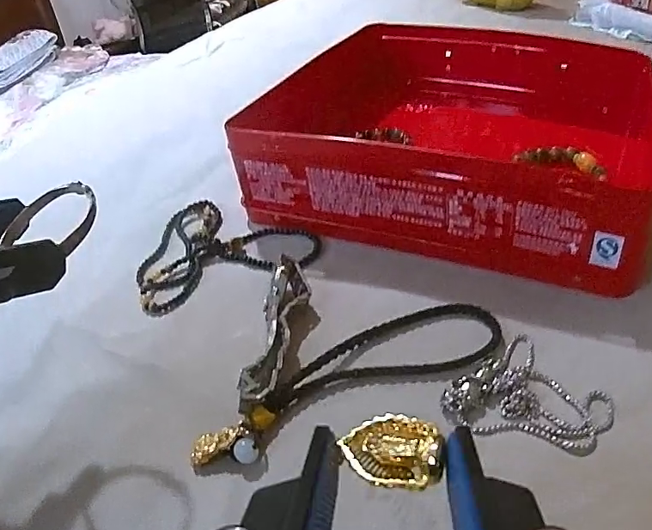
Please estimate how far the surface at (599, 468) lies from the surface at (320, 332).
145 millimetres.
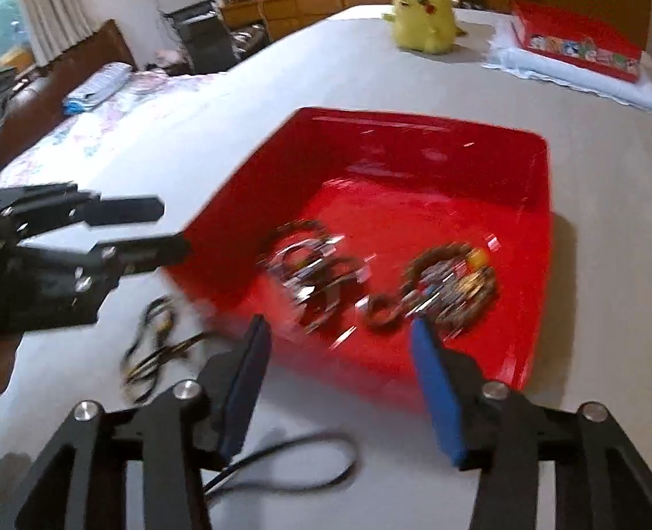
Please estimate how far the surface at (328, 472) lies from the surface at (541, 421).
159 millimetres.
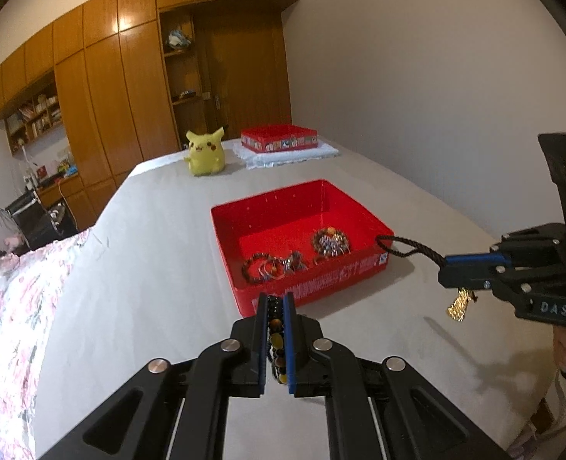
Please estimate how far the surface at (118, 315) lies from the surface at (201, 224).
275 millimetres.
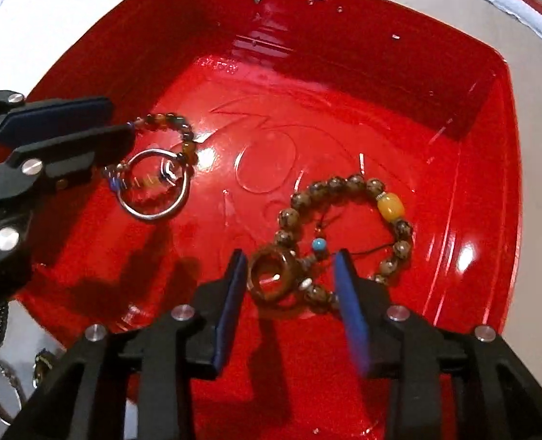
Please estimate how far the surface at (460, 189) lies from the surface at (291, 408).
159 millimetres.
